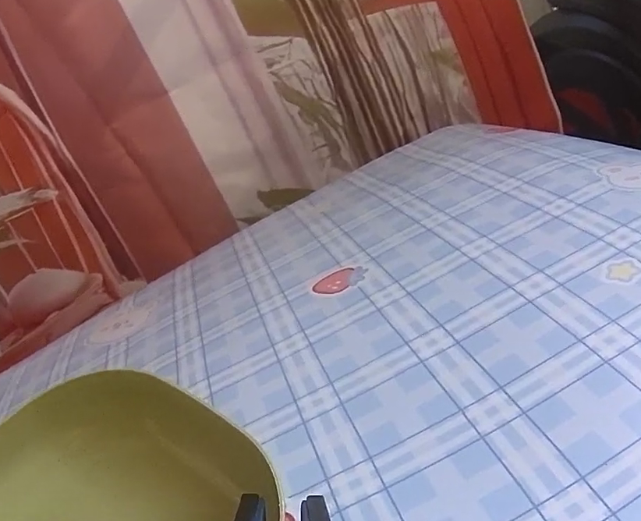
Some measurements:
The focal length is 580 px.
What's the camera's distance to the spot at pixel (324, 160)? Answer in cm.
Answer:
60.0
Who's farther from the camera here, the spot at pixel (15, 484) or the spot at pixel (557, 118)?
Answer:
spot at pixel (557, 118)
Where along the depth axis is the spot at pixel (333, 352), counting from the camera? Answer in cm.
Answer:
25.5
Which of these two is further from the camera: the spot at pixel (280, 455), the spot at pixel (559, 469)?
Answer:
spot at pixel (280, 455)
